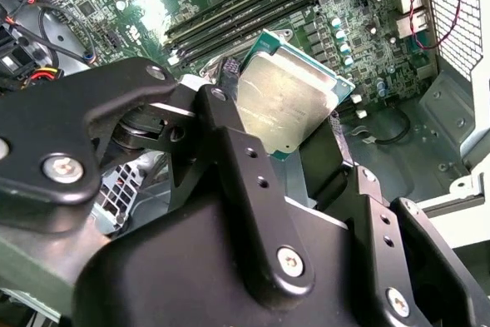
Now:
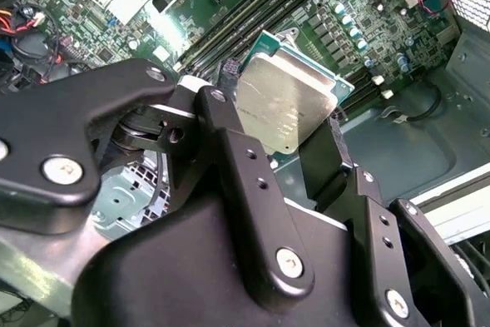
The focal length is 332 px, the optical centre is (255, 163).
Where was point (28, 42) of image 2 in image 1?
out of view
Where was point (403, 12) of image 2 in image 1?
[393, 40]
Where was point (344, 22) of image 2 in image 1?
[337, 36]
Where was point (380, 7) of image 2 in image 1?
[373, 30]
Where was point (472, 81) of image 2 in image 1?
[442, 118]
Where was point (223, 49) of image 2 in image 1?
[214, 33]
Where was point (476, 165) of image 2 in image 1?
[431, 195]
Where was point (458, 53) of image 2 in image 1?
[434, 90]
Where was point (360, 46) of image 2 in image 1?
[347, 62]
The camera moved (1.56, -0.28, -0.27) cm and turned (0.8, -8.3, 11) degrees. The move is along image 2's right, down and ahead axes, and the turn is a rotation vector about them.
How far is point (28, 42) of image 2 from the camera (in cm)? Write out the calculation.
Same point in image 1: out of view, so can't triangulate
Estimated depth ~ 32.6 cm
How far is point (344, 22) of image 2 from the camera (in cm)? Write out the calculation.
Same point in image 1: (337, 36)
Lens distortion: small
With the camera's turn undone = (337, 36) rotated by (-0.8, 8.3, -11) degrees = (362, 18)
Shift in x = 362 - 344 = 18 px
Pixels from centre = 362 - 255 = 107 px
Depth = (focal length * move right - pixels from centre * move ahead) / shift = (332 * 1.56 - 107 * (-0.27)) / 18 = (517.92 - (-28.89)) / 18 = 546.81 / 18 = 30.4 cm
